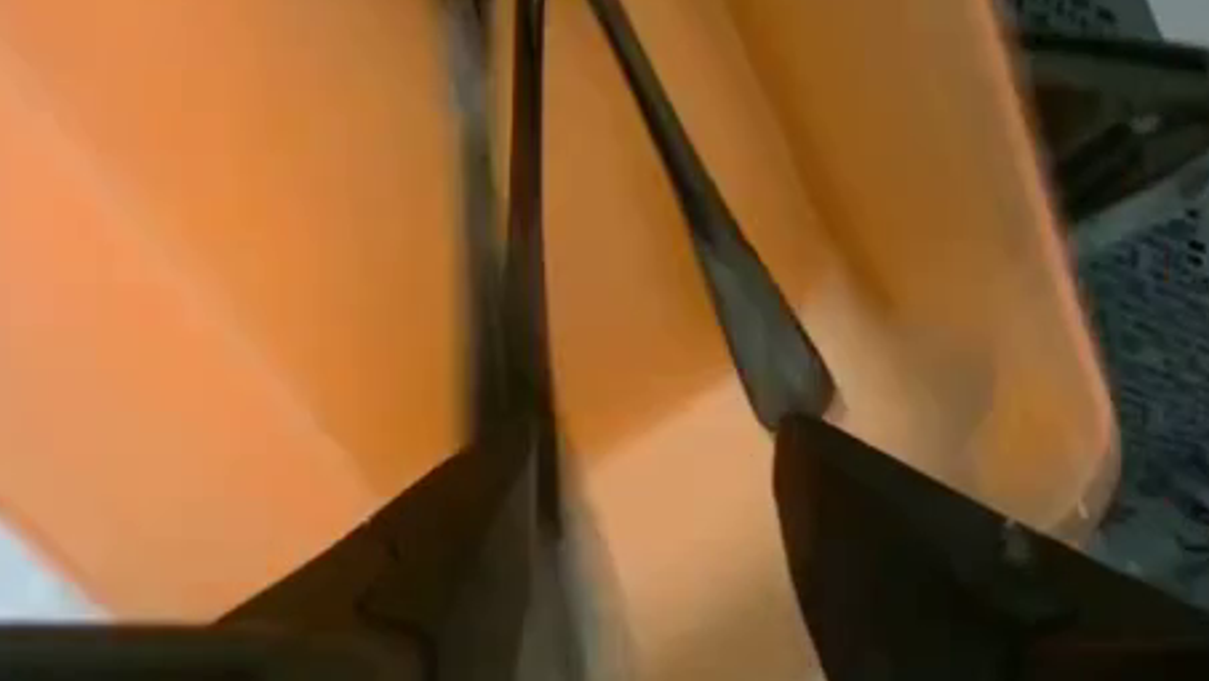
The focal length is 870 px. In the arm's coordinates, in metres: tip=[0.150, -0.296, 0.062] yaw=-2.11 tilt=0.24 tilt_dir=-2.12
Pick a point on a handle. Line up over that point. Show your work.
Handle: at (775, 359)
Spot straight below the gripper: (548, 286)
Gap right in the image ~ 0.047 m
Gap up in the image ~ -0.018 m
Image right, in the arm's axes = (cos(yaw), sin(yaw)) = (cos(-2.11), sin(-2.11)) = (-0.513, -0.858)
Image up, in the arm's axes = (-sin(yaw), cos(yaw)) = (0.858, -0.513)
Move = gap right * image right + gap up * image up = 0.047 * (-0.513, -0.858) + (-0.018) * (0.858, -0.513) = (-0.040, -0.031) m
Target = tip + move = (0.150, -0.296) + (-0.040, -0.031) = (0.110, -0.327) m
Length of the move = sqrt((-0.040)**2 + (-0.031)**2) = 0.051 m
Lined up to begin with (within 0.02 m)? 0.051 >= 0.02, so no
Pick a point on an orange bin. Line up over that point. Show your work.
Orange bin: at (81, 121)
Spot straight below the gripper: (548, 286)
Gap right in the image ~ -0.076 m
Gap up in the image ~ 0.034 m
Image right, in the arm's axes = (cos(yaw), sin(yaw)) = (cos(-2.11), sin(-2.11)) = (-0.513, -0.858)
Image up, in the arm's axes = (-sin(yaw), cos(yaw)) = (0.858, -0.513)
Move = gap right * image right + gap up * image up = -0.076 * (-0.513, -0.858) + 0.034 * (0.858, -0.513) = (0.068, 0.048) m
Target = tip + move = (0.150, -0.296) + (0.068, 0.048) = (0.218, -0.248) m
Length of the move = sqrt(0.068**2 + 0.048**2) = 0.083 m
Lined up to begin with (within 0.02 m)? 0.083 >= 0.02, so no
